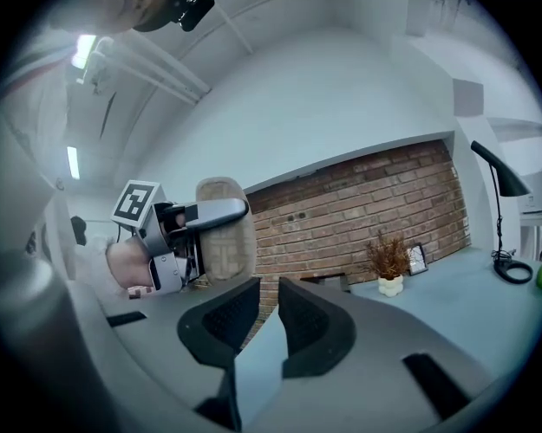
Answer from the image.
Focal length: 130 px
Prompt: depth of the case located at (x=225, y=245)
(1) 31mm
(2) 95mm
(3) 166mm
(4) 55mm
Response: 3

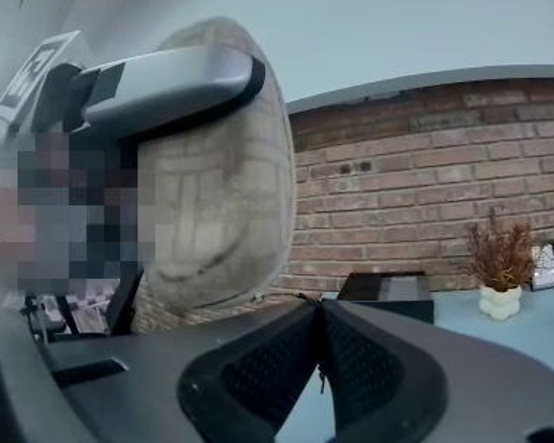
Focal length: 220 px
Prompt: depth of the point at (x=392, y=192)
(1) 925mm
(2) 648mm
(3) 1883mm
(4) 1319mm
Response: 2

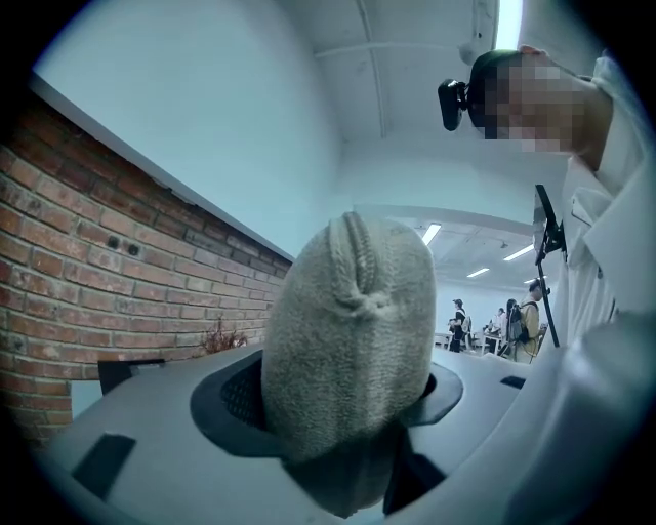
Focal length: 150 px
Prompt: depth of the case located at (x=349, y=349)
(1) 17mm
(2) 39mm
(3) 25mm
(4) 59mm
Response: 4

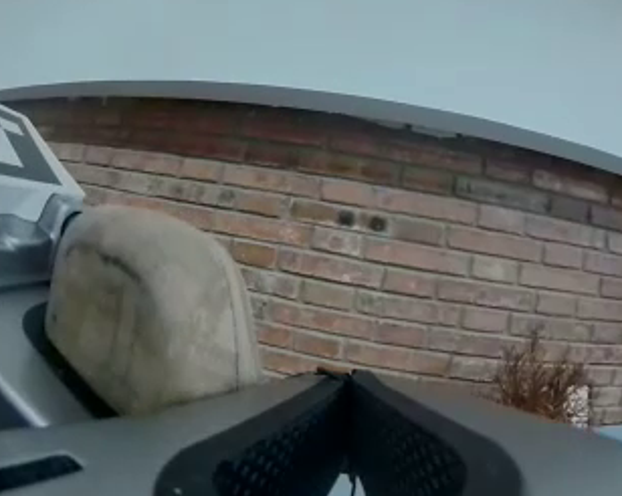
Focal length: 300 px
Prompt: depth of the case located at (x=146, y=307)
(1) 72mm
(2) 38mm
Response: 1

